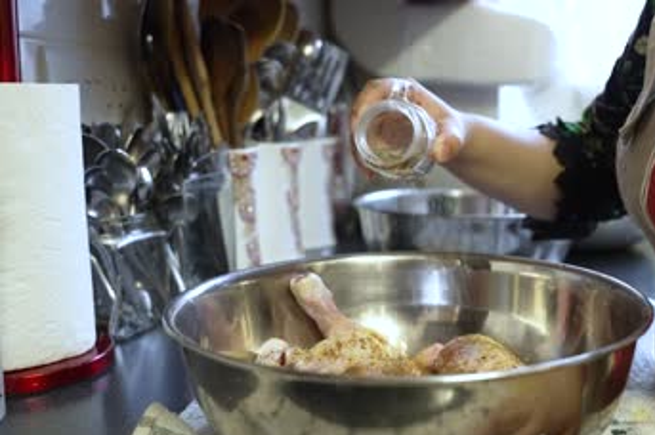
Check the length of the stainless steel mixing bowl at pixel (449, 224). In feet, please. 0.7 ft
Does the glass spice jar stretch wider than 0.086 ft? yes
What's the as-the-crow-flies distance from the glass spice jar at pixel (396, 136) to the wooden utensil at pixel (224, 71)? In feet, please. 1.1 ft
